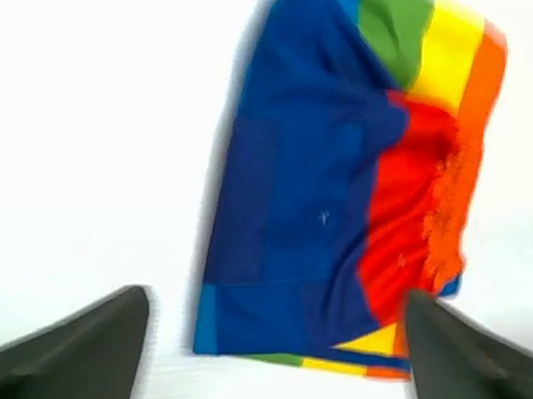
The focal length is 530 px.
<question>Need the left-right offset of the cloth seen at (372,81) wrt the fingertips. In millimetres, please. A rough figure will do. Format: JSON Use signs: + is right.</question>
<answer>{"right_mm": 69}</answer>
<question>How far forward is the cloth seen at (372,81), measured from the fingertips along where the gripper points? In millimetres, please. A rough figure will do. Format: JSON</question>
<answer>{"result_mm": 290}</answer>
